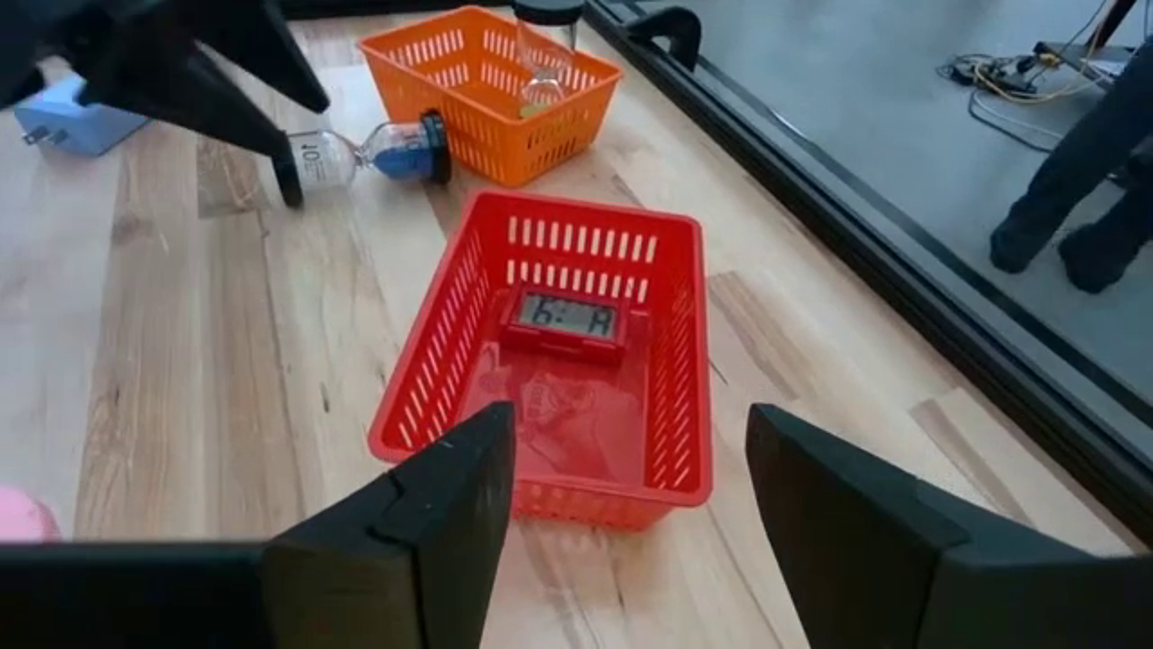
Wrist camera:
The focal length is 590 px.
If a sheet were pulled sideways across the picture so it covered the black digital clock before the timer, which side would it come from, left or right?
right
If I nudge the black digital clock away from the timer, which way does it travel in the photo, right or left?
right
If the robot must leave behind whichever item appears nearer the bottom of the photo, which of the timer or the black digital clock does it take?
the timer
